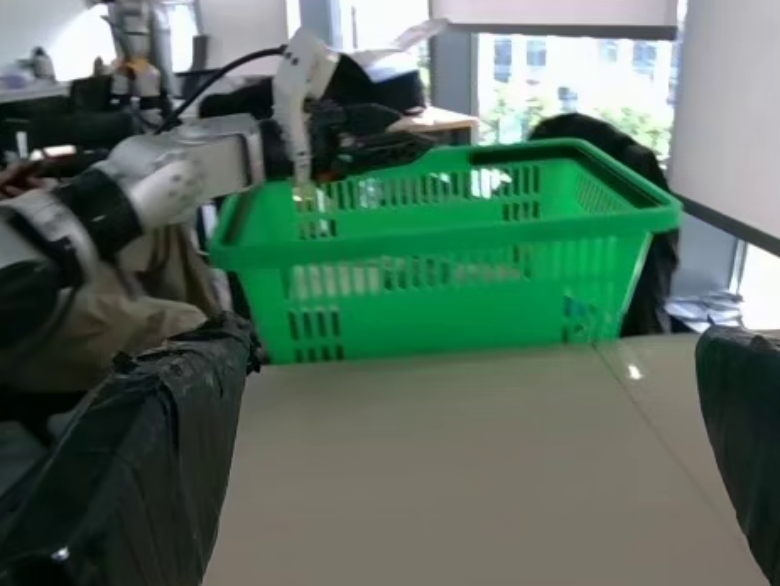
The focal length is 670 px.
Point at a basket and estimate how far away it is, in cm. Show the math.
Position in the image: (534, 274)
Edges: (215, 266), (650, 236)
Apparent size = sqrt((650 - 215)**2 + (266 - 236)**2) = 436 px
True size ~ 36.6 cm
Distance = focal length * true size / apparent size = 670 * 36.6 / 436 = 56.2 cm
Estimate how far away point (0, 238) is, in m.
0.41
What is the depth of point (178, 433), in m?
0.07
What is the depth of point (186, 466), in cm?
7.5
